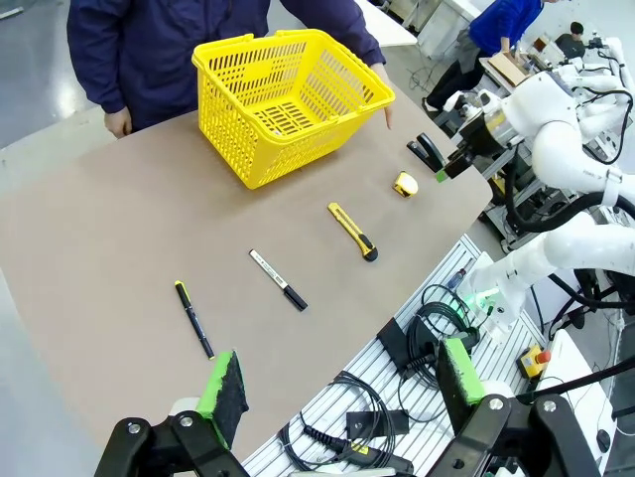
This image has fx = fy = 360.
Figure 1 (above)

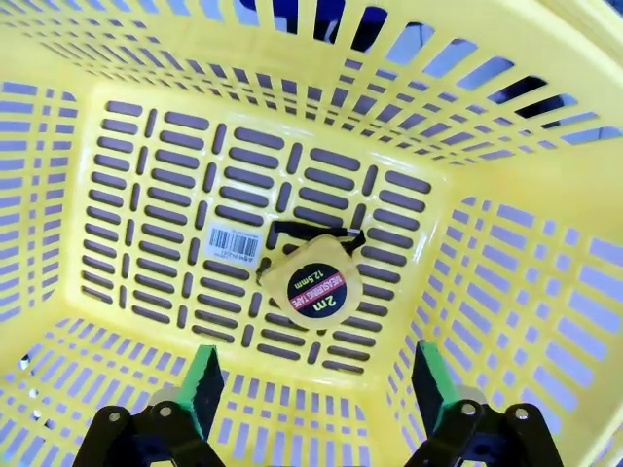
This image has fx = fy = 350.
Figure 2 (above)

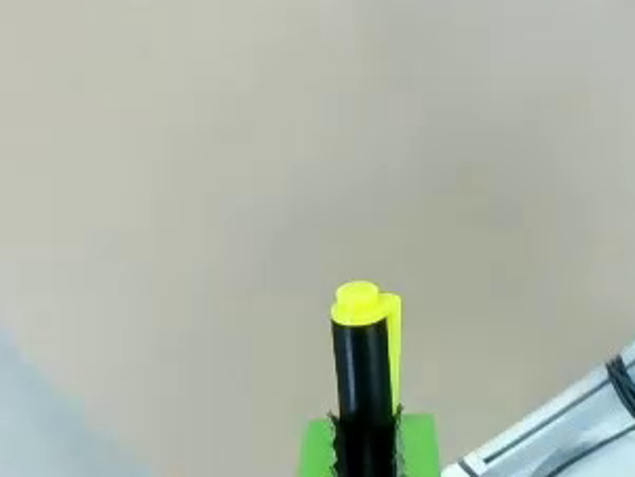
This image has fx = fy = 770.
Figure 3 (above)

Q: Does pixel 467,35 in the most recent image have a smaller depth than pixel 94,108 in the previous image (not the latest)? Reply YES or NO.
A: NO
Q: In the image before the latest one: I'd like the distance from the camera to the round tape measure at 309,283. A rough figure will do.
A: approximately 9 inches
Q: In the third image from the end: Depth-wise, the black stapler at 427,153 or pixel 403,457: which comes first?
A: pixel 403,457
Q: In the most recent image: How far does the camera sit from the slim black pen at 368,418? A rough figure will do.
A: approximately 5 inches
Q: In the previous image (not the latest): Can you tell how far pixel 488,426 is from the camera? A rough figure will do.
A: approximately 3 inches
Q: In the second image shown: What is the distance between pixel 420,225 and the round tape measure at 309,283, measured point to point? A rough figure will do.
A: approximately 4 inches
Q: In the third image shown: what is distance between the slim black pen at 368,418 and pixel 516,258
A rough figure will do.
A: approximately 10 inches
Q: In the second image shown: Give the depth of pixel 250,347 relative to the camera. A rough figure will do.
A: approximately 11 inches
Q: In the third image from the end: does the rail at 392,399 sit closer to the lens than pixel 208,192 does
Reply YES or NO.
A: NO
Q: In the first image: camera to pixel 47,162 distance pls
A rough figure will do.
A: approximately 54 inches
